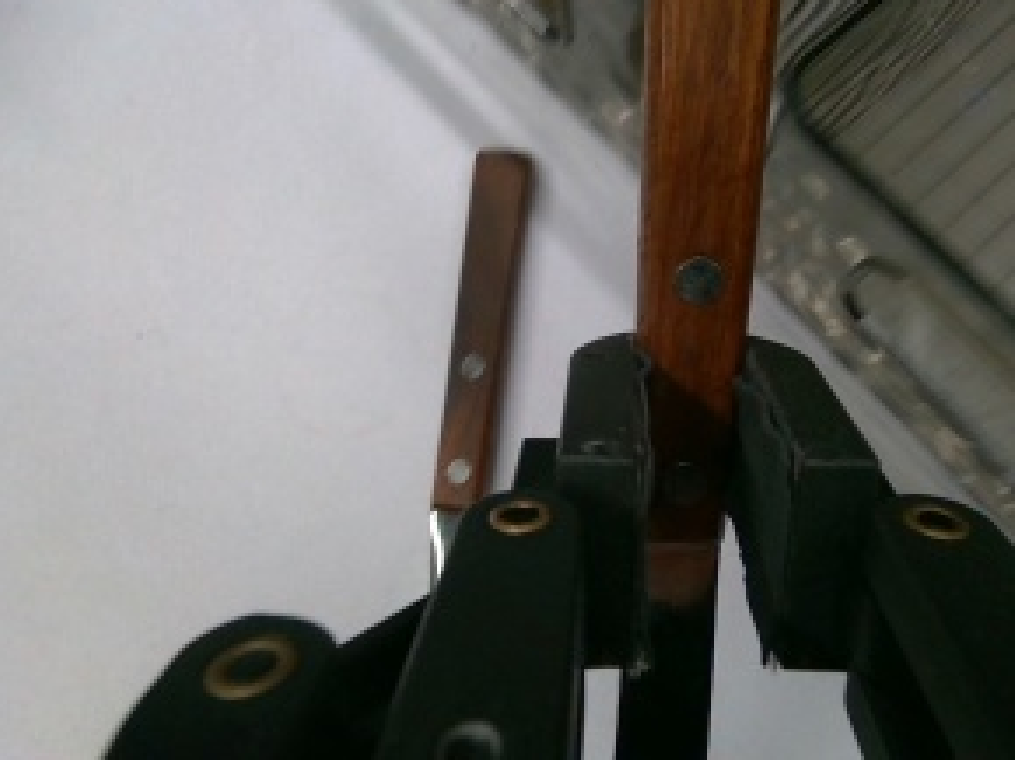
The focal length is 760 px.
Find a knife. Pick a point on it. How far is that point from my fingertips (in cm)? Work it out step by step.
Where the fingertips would meet: at (668, 384), depth ≈ 11.2 cm
Knife: at (502, 169), depth ≈ 20.6 cm
Ahead = object depth - fingertip depth = 20.6 - 11.2 = 9.4 cm
Right of the fingertips ≈ -3.7 cm
Down from the fingertips ≈ -5.3 cm
Total distance = sqrt(ahead^2 + right^2 + down^2) = sqrt(9.4^2 + (-3.7)^2 + (-5.3)^2) = 11.4 cm
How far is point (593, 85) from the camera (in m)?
0.192
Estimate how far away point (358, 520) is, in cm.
19.5
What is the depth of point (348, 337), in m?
0.206
